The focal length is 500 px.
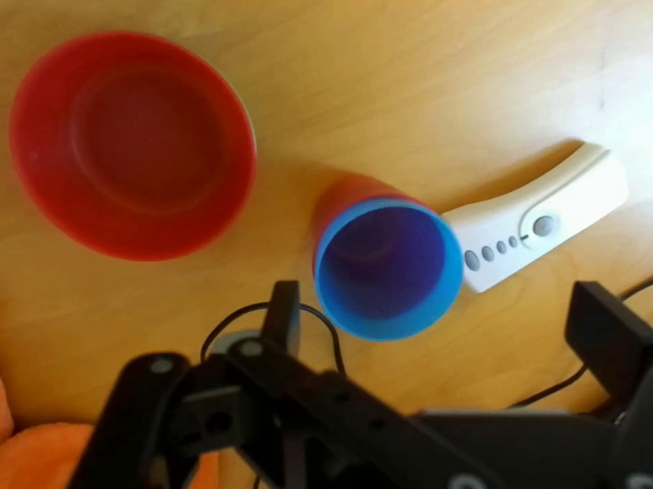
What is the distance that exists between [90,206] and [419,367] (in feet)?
0.877

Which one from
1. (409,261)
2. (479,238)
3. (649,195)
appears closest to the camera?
(409,261)

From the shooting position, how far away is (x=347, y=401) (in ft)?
0.292

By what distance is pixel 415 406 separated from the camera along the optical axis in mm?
416

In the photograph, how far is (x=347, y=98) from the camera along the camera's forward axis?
0.314 m

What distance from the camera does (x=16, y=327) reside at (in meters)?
0.342

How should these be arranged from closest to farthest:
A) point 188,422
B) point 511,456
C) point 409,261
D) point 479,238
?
point 511,456 < point 188,422 < point 409,261 < point 479,238

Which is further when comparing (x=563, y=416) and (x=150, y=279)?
(x=150, y=279)

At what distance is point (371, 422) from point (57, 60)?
24.1cm

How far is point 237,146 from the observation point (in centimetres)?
29.0

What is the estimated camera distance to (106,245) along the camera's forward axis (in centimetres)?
27.7

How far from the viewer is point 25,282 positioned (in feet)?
1.088

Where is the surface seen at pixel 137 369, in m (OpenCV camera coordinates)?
(-0.040, 0.026, 0.106)

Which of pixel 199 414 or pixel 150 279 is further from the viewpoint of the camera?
pixel 150 279

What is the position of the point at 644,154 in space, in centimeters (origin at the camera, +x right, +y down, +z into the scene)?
(22.9, -6.5, 35.5)

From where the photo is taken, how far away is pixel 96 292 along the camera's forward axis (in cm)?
34.1

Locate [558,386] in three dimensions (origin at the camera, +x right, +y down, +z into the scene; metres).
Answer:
(0.200, 0.122, 0.426)

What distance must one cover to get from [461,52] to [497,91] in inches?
1.41

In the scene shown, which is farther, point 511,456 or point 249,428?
point 249,428

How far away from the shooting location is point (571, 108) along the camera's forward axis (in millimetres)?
335

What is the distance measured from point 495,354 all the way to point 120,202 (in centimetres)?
30.6

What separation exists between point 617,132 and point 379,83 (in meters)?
0.175

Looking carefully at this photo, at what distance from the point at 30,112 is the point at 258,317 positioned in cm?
19.1
